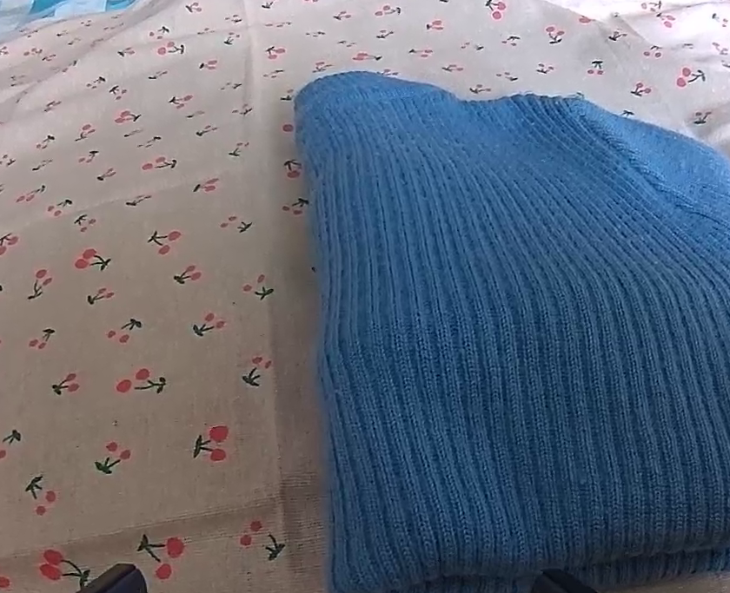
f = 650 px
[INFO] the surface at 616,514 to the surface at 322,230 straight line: 135 mm
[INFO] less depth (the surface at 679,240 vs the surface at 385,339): The surface at 385,339
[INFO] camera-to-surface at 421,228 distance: 212 mm
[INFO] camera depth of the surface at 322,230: 227 mm
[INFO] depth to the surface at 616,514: 150 mm
